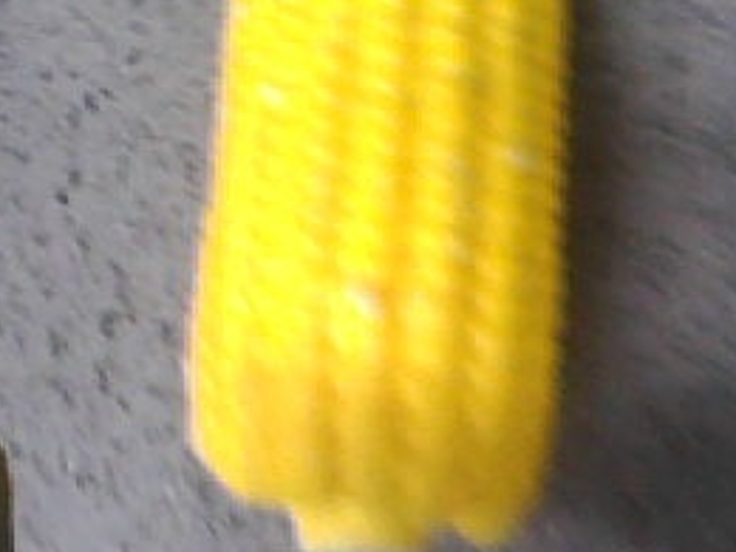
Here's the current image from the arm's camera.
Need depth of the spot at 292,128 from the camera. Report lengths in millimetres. 181 millimetres
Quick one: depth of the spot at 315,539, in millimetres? 184 millimetres
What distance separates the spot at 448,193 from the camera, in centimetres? 17.6 centimetres
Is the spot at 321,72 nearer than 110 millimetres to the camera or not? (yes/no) no
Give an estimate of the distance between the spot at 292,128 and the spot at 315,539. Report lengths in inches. 2.1 inches
